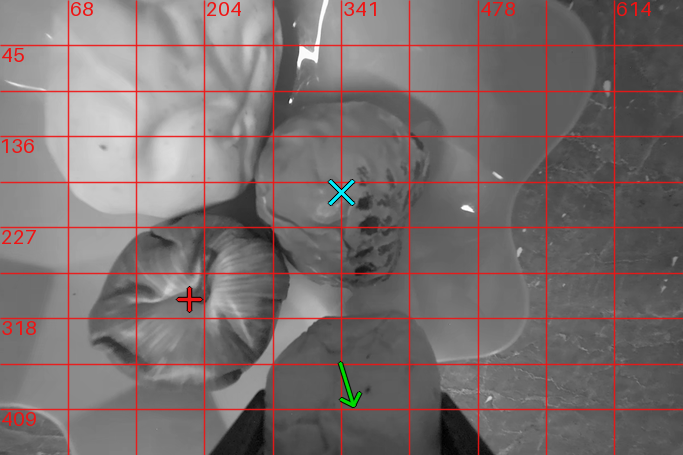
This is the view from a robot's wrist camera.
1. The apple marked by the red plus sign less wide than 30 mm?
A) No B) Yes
A
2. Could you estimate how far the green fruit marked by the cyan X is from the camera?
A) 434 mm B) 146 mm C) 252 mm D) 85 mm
D
